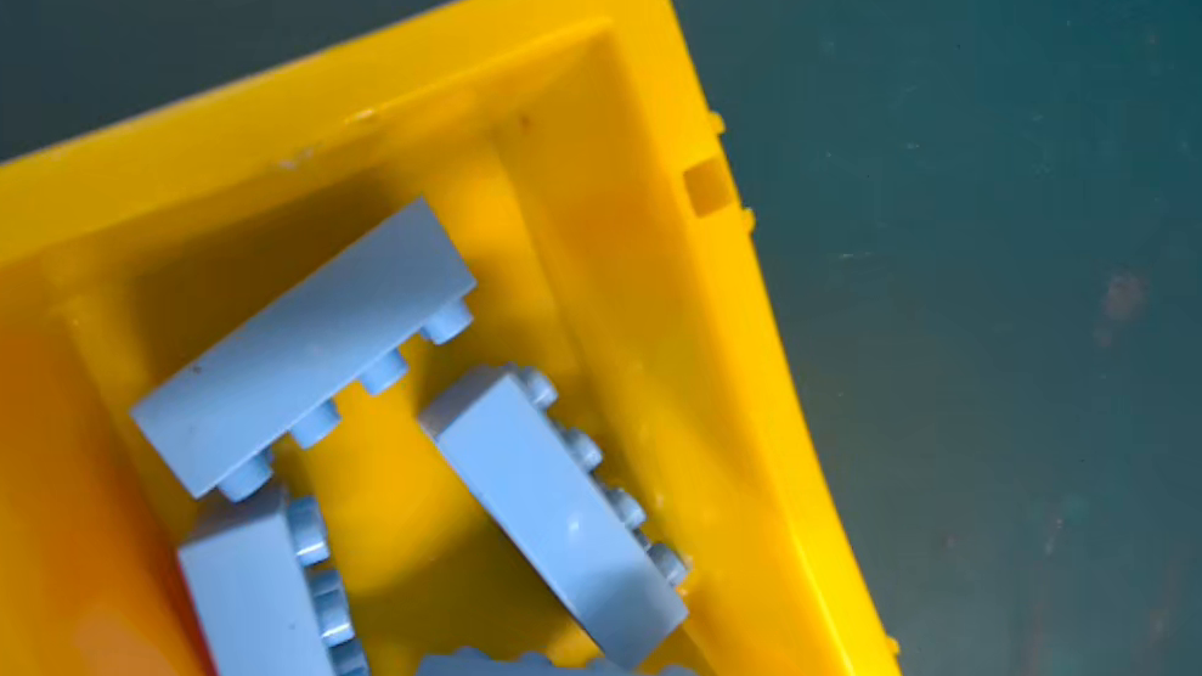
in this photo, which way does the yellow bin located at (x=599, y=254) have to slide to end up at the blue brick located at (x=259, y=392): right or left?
left
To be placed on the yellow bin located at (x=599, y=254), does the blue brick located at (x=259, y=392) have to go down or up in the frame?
up
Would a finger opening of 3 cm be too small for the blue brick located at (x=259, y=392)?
no
